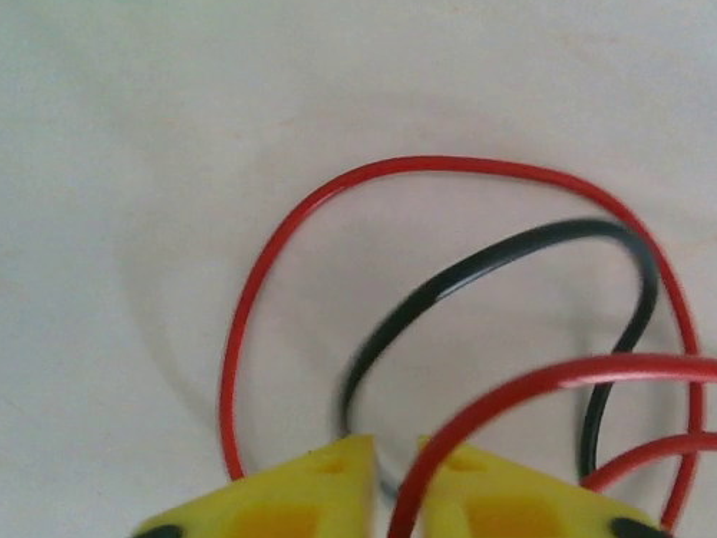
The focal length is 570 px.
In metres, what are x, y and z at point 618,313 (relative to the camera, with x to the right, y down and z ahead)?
(0.057, 0.010, 0.121)

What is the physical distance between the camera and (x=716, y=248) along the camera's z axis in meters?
0.121

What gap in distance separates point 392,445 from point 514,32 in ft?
0.308

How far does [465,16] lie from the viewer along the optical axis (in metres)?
0.121

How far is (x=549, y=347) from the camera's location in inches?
4.76

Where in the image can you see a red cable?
[357,178]

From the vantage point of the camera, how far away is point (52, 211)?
12.2 centimetres

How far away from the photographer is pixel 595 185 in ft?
0.396

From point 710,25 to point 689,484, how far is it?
0.336 feet

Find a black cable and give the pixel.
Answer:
[501,256]

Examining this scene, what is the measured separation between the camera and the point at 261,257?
0.399 ft

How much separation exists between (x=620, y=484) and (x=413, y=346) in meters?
0.054

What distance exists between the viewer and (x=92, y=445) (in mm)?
122

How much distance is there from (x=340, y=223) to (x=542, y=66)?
0.056 metres

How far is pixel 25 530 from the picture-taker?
0.122 meters

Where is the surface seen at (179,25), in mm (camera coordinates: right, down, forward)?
(-39, -53, 122)
